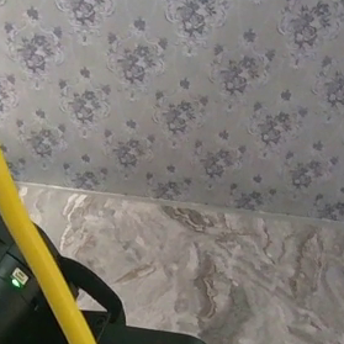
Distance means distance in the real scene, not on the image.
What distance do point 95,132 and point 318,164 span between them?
0.289 meters

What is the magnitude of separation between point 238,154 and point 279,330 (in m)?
0.233

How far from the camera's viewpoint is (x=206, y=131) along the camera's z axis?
0.616 metres

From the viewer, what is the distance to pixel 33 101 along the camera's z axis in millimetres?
597

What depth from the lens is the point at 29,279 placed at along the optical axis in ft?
0.661

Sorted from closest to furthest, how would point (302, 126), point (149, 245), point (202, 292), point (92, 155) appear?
point (202, 292)
point (149, 245)
point (302, 126)
point (92, 155)

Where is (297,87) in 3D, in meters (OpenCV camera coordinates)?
(0.140, -0.094, 0.571)

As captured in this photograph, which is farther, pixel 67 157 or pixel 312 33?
pixel 67 157

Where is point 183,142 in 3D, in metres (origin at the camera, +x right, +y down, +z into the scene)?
(0.013, -0.037, 0.629)

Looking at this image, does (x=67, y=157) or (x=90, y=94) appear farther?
(x=67, y=157)

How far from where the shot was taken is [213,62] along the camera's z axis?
0.555m

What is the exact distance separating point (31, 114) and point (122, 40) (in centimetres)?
15.8

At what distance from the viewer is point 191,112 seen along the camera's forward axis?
599 millimetres

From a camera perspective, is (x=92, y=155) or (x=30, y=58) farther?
(x=92, y=155)

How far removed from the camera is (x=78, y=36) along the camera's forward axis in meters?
0.539

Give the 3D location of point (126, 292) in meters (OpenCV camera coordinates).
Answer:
(-0.049, 0.131, 0.512)

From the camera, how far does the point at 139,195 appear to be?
2.277 feet

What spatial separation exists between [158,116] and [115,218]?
13.7 centimetres

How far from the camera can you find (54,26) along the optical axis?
20.95 inches

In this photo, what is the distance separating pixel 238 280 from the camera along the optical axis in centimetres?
54.4

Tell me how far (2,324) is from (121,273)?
350 mm

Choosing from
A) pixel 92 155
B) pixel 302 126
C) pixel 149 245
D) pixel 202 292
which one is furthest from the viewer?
pixel 92 155

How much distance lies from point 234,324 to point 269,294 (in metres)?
0.060
